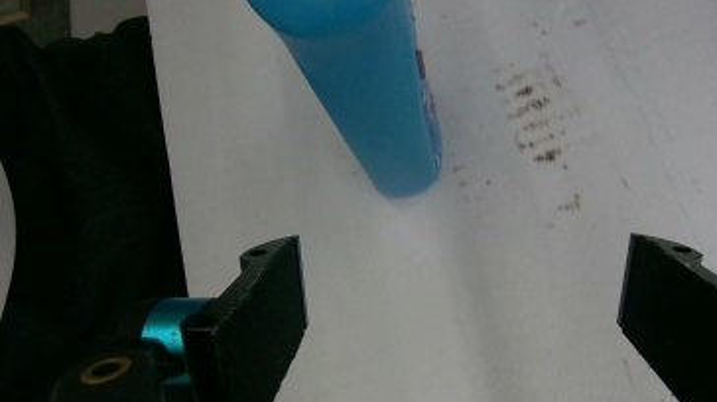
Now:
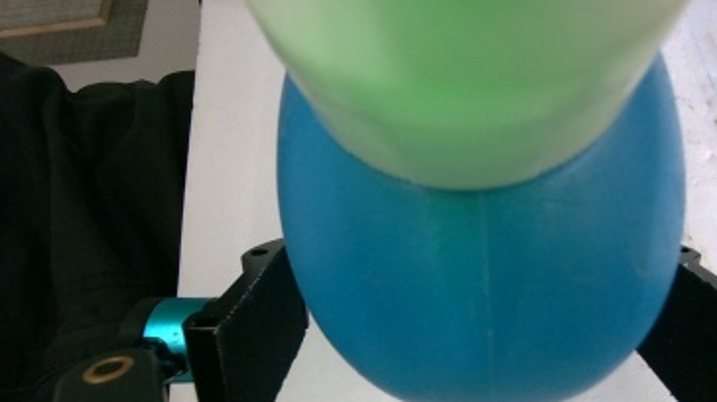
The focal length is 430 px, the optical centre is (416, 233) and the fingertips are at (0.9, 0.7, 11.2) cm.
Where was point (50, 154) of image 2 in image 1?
[41, 89]
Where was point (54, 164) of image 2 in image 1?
[48, 96]
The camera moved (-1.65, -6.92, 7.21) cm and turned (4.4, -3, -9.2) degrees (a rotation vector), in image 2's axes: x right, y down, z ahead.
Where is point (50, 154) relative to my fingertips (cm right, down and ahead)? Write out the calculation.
Match in image 1: (41, 89)
Lens distortion: small
Without the rotation = (41, 89) rotated by (-4.4, 3, 9.2) degrees = (111, 78)
Parallax in y = 78 - 154 = -76 px
Pixels from centre = 78 - 233 = -155 px
Depth = (focal length × move down - pixels from centre × move ahead) / parallax = (430 × (-6.92) - (-155) × 7.21) / (-76) = (-2975.6 - (-1117.55)) / (-76) = -1858.05 / (-76) = 24.4 cm
Right of the camera ≈ -21.0 cm
Down from the camera ≈ -4.6 cm
From the fingertips = (right, down, depth) - fingertips = (-21.0, -4.6, 24.4) - (0.9, 0.7, 11.2) = (-21.9, -5.3, 13.2) cm
Between the fingers? no
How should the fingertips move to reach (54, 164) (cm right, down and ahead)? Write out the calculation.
Match in image 1: (48, 96)
Lens distortion: small
Without the rotation = (48, 96) rotated by (-4.4, 3, 9.2) degrees = (116, 85)
Parallax in y = 85 - 164 = -79 px
Pixels from centre = 85 - 233 = -148 px
Depth = (focal length × move down - pixels from centre × move ahead) / parallax = (430 × (-6.92) - (-148) × 7.21) / (-79) = (-2975.6 - (-1067.08)) / (-79) = -1908.52 / (-79) = 24.2 cm
Right of the camera ≈ -20.7 cm
Down from the camera ≈ -4.0 cm
From the fingertips = (right, down, depth) - fingertips = (-20.7, -4.0, 24.2) - (0.9, 0.7, 11.2) = (-21.6, -4.7, 13.0) cm
Between the fingers? no
